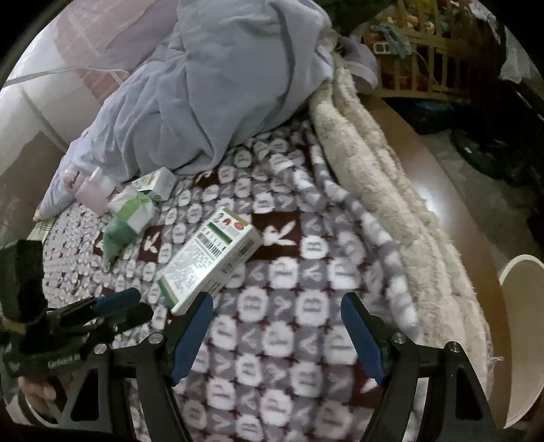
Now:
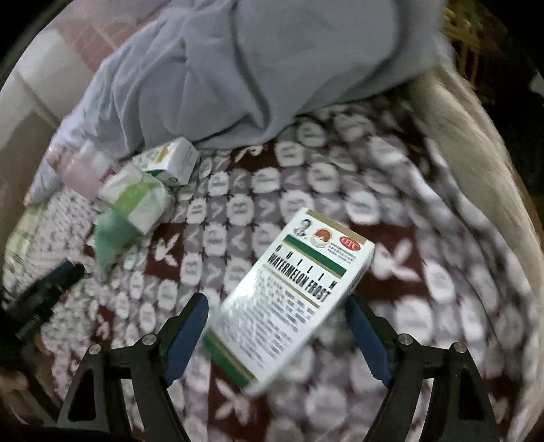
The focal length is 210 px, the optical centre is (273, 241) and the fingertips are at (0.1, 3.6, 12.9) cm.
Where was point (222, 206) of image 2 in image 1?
[185, 212]
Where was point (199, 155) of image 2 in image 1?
[176, 179]
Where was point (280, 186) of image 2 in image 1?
[217, 196]
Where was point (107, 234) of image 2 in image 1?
[113, 236]
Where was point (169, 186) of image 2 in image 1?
[155, 201]
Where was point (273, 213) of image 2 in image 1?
[211, 213]
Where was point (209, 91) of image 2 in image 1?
[176, 134]
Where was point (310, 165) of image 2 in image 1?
[236, 180]
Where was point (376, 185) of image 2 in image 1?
[276, 187]
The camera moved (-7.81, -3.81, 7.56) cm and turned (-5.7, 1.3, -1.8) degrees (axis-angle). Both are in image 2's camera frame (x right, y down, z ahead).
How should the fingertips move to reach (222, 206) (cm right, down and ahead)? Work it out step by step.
Match in image 1: (185, 212)
Lens distortion: too large to triangulate
Depth ≈ 18.1 cm
Right of the camera ≈ -4.6 cm
Down from the camera ≈ -3.0 cm
From the fingertips = (right, down, depth) - fingertips = (-4.6, -3.0, 18.1) - (0.1, 3.6, 12.9) = (-4.7, -6.6, 5.2) cm
Is that point where the fingertips would close? no
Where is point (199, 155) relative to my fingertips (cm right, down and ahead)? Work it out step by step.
Match in image 1: (176, 179)
Lens distortion: too large to triangulate
Depth ≈ 22.2 cm
Right of the camera ≈ -8.8 cm
Down from the camera ≈ -10.1 cm
From the fingertips = (right, down, depth) - fingertips = (-8.8, -10.1, 22.2) - (0.1, 3.6, 12.9) = (-8.9, -13.7, 9.3) cm
Is that point where the fingertips would close? no
